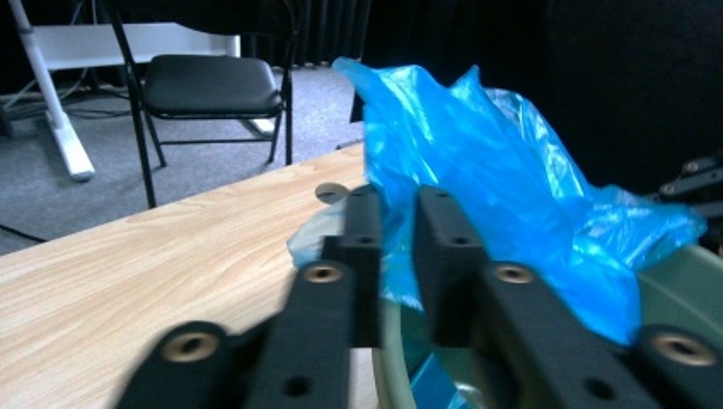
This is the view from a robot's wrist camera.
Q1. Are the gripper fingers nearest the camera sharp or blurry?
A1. Blurry, out of focus

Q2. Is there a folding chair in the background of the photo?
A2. Yes, a folding chair stands in the background.

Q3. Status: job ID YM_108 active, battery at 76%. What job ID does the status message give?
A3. YM_108

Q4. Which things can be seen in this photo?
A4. A blue plastic bag, a green container, a wooden table, a black chair, a white table or desk leg, a grey carpet and black gripper fingers are in view.

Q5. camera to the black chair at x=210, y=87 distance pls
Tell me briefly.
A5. 106.2cm or so.

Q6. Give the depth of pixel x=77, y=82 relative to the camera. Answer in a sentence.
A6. Its depth is about 163.3cm.

